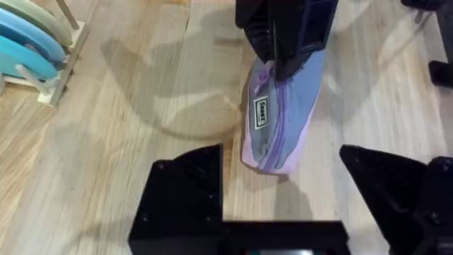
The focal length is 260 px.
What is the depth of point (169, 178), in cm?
13.0
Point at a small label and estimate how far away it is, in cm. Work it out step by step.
Pixel: (262, 120)
Edge pixels: (260, 97), (260, 127)
Size in pixels = 127 − 97 = 30 px
True size ≈ 3.4 cm
Depth = focal length × true size ÷ size in pixels = 260 × 3.4 ÷ 30 = 29.5 cm
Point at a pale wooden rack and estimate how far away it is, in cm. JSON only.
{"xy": [51, 87], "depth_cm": 31.7}
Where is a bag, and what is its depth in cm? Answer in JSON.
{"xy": [282, 100], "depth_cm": 26.7}
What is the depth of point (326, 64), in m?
0.408
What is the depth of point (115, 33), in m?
0.375
